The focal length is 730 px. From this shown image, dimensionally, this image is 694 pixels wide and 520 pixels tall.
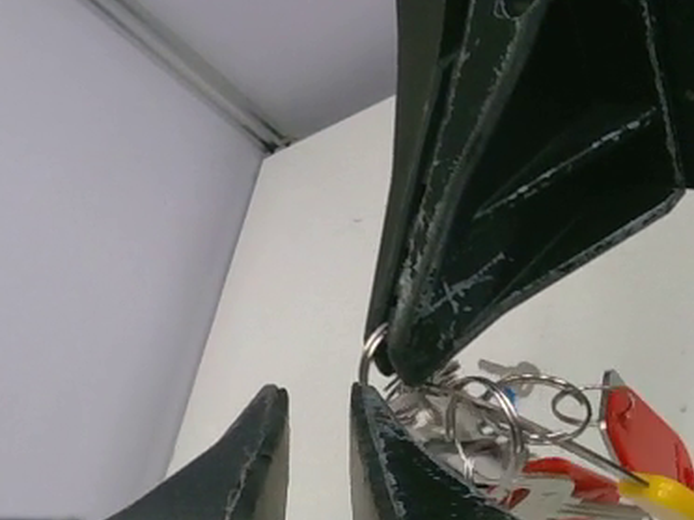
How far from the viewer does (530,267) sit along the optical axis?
16.9 centimetres

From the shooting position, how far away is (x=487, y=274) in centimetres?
16.1

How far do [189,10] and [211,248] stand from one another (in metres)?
0.275

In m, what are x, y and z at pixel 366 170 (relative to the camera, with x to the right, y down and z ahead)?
(0.020, -0.092, 0.773)

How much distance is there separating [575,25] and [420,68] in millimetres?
34

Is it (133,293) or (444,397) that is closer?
(444,397)

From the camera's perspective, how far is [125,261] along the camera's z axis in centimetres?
79.3

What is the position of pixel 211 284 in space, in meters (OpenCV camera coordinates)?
(-0.162, 0.030, 0.871)

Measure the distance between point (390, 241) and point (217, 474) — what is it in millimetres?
77

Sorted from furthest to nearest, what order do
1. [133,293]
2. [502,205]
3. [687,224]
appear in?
[133,293] > [687,224] > [502,205]

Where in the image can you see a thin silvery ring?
(472, 414)

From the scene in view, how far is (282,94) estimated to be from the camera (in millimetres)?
934

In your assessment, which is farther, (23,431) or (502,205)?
(23,431)

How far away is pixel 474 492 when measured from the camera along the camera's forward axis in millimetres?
90

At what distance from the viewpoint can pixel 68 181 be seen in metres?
0.767

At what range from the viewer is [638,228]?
17.1 centimetres

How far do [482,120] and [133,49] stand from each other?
2.649 feet

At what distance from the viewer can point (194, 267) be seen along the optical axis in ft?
2.819
